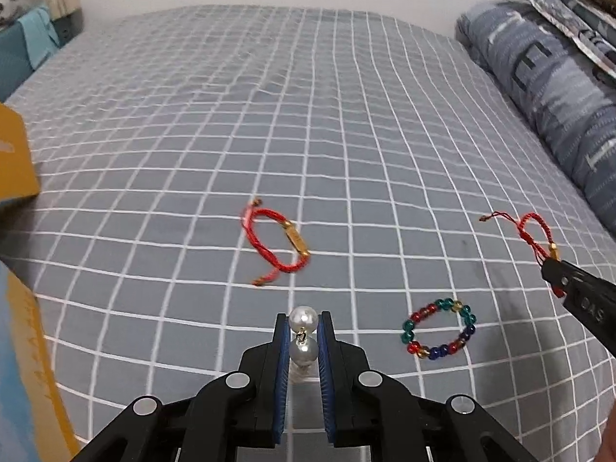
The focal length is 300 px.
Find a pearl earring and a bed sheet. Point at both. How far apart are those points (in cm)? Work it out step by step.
Pearl earring: at (302, 321), depth ≈ 12.5 cm
Bed sheet: at (362, 125), depth ≈ 42.7 cm
Offset across the image ≈ 24.4 cm
Depth offset = 42.7 − 12.5 = 30.2 cm
Straight-line distance = √(offset across the image² + depth offset²) = √(24.4² + 30.2²) = 38.8 cm
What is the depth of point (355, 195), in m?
0.320
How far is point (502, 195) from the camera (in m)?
0.361
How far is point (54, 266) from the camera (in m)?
0.220
